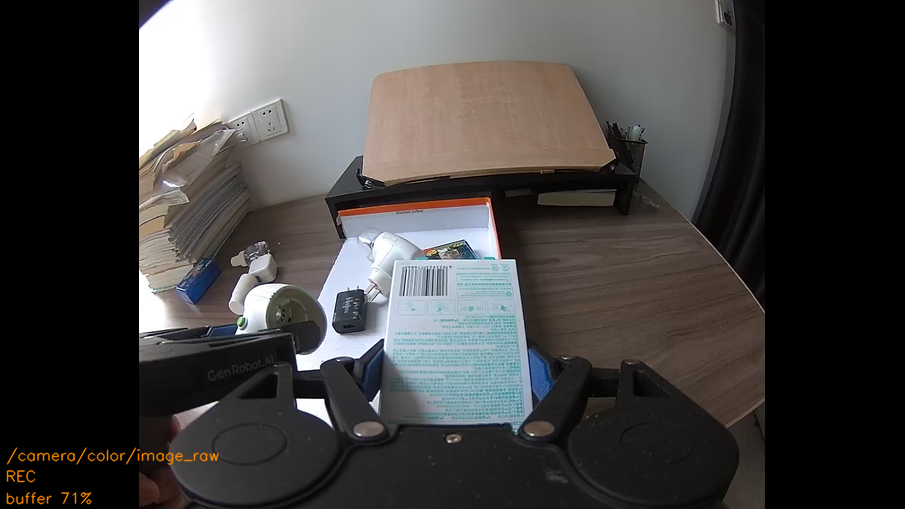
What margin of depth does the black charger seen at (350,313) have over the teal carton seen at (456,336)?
16.6 cm
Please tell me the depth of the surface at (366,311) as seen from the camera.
30.5 cm
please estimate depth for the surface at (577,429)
5.3 cm
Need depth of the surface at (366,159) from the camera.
40.2 cm
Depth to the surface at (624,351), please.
24.7 cm
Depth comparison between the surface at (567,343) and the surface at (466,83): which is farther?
The surface at (466,83)
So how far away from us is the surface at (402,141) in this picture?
40.6 cm
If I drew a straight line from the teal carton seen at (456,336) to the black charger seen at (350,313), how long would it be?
19.9 cm
